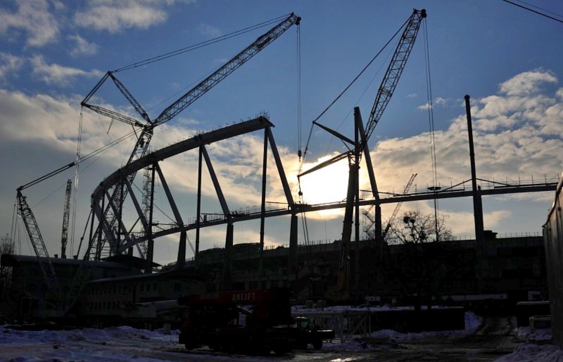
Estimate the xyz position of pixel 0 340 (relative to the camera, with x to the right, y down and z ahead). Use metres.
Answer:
(-17.16, 9.69, 32.34)

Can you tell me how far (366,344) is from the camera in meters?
30.5

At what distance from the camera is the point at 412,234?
55750mm

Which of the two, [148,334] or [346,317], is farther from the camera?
[148,334]

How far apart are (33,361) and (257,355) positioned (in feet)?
35.3

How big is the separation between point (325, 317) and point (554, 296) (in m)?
18.4

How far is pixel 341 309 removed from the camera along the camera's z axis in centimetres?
5300

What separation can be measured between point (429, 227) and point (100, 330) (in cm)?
3490

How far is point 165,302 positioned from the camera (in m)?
57.5

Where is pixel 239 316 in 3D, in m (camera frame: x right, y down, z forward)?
(-2.20, 7.13, 27.97)

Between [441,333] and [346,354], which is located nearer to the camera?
[346,354]

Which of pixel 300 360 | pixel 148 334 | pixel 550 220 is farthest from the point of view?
pixel 148 334

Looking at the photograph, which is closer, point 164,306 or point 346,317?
point 346,317

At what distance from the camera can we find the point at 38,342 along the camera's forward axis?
104 feet

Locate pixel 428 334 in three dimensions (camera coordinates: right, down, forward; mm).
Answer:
(11669, 12195, 42094)

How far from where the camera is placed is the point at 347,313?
35125 millimetres

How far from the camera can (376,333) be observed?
41.7m

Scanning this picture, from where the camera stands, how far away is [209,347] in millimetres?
29312

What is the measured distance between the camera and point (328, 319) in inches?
1452

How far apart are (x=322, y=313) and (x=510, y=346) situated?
11.7 m

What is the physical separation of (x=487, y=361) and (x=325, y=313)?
15361 millimetres

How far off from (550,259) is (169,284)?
193 feet

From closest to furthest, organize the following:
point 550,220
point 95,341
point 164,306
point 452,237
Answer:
point 550,220
point 95,341
point 164,306
point 452,237
